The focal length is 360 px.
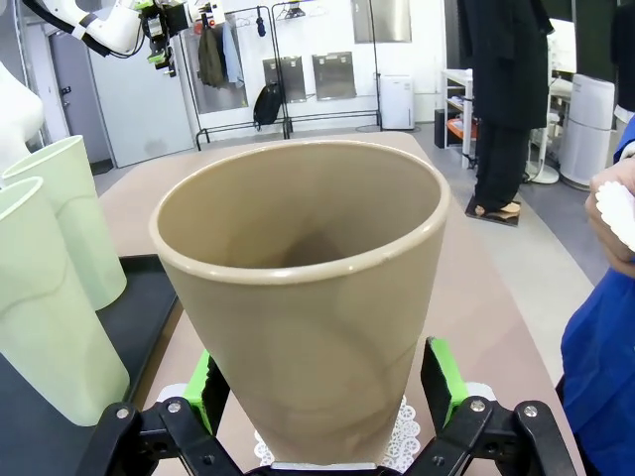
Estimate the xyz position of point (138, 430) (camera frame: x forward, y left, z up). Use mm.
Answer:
(84, 51, -51)

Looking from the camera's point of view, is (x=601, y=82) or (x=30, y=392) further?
(x=601, y=82)

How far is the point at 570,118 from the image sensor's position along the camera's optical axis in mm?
2041

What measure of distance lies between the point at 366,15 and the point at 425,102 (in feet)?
3.74

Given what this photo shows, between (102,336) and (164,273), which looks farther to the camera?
(164,273)

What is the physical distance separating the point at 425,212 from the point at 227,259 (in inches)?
2.61

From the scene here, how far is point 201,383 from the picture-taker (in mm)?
106

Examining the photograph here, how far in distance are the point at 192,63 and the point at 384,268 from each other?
4099 millimetres

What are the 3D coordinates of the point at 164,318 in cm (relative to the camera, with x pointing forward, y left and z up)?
(27.4, 12.8, -5.6)

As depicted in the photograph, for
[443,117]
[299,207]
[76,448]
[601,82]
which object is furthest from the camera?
[443,117]

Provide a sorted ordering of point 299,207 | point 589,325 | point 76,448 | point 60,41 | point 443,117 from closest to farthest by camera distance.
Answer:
point 299,207, point 76,448, point 589,325, point 443,117, point 60,41

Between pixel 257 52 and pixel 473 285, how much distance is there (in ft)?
12.33

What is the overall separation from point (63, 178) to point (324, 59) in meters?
3.68

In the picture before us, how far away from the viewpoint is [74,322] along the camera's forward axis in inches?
6.91

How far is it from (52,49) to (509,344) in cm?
555.8

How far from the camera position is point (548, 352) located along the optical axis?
1.15 metres

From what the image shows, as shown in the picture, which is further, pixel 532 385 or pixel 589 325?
pixel 589 325

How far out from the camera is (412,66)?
3359 mm

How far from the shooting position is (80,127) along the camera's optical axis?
13.149ft

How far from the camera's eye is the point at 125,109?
11.500 feet

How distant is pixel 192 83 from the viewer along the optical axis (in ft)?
11.47

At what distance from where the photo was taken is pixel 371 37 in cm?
319.6

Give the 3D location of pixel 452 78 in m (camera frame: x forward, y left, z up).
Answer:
(2.543, -1.076, 1.390)
